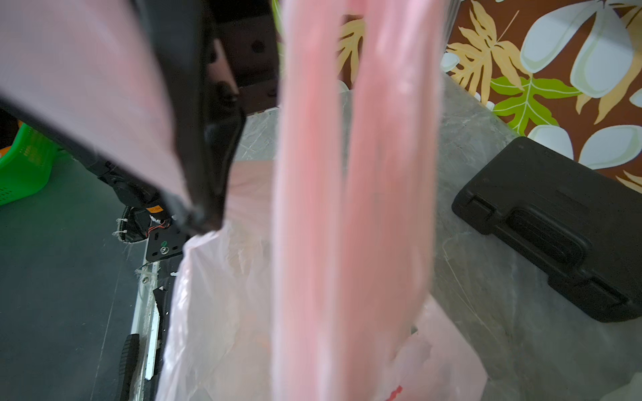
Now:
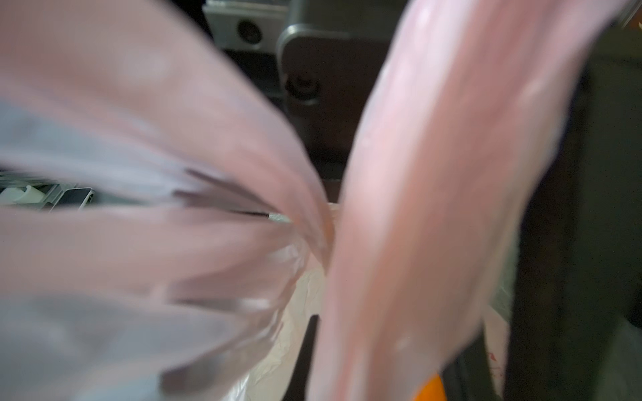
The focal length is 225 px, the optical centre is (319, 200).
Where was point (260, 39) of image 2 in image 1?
moved
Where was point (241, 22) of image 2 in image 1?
moved
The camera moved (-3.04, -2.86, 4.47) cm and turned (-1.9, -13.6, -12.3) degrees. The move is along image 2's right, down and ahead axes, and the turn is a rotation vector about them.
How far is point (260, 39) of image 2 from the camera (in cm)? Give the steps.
Match in image 1: it moved, so can't triangulate
Depth by eye: about 5.6 cm
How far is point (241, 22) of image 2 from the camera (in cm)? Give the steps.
Match in image 1: it moved, so can't triangulate
Depth by eye: about 5.5 cm
